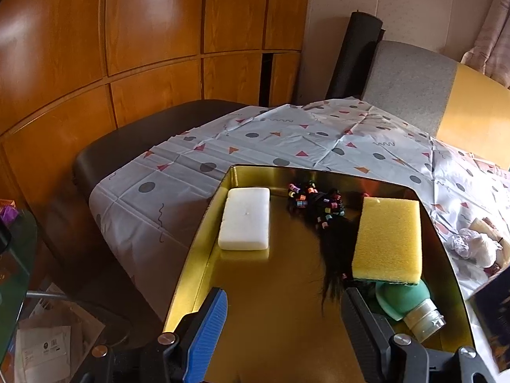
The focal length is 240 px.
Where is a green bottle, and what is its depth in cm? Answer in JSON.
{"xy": [404, 299], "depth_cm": 21.0}
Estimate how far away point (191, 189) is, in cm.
36.0
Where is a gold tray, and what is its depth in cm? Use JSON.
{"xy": [195, 267], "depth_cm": 22.6}
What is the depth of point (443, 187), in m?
0.445
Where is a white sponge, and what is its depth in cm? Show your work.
Pixel: (245, 218)
Edge pixels: (222, 218), (269, 219)
Apparent span = √((269 − 222)² + (219 − 218)²) = 47 px
Physical span ≈ 5.8 cm
Depth = focal length × physical span / apparent span = 240 × 5.8 / 47 = 29.6 cm
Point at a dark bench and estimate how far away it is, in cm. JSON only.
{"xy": [132, 142], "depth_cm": 49.2}
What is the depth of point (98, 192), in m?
0.346
